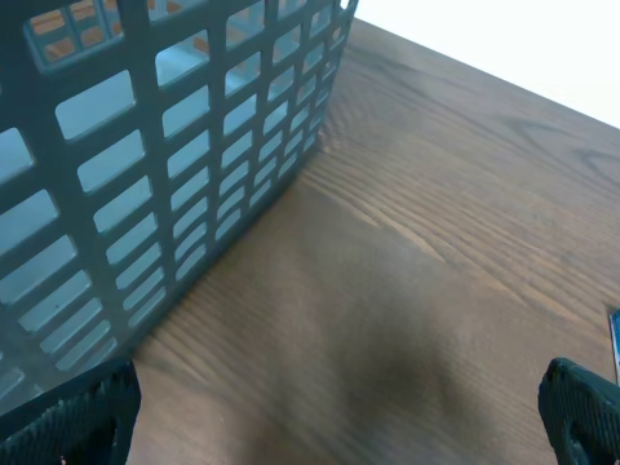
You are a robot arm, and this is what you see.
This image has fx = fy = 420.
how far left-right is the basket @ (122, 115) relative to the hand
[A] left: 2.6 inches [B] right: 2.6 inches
[A] left: 2.6 inches
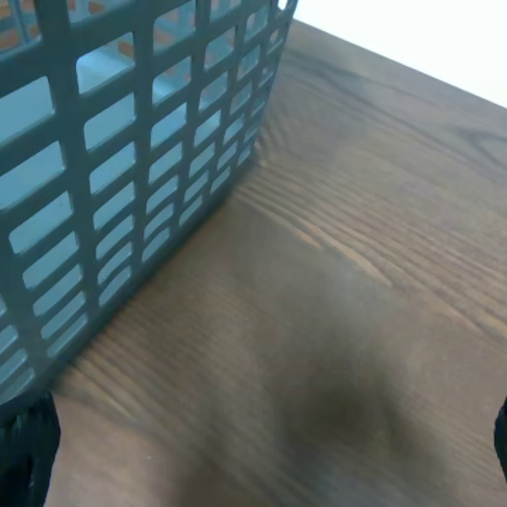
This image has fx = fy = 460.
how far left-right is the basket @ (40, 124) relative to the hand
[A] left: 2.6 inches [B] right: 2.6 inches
[A] left: 2.6 inches
